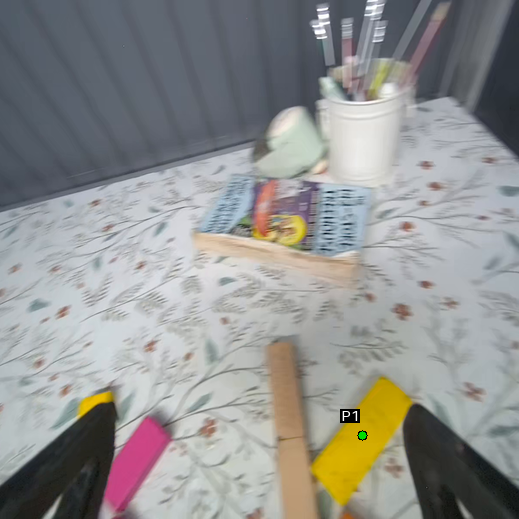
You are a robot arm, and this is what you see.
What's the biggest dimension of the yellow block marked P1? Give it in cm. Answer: 9.1 cm.
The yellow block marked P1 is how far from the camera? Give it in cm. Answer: 22.4 cm.
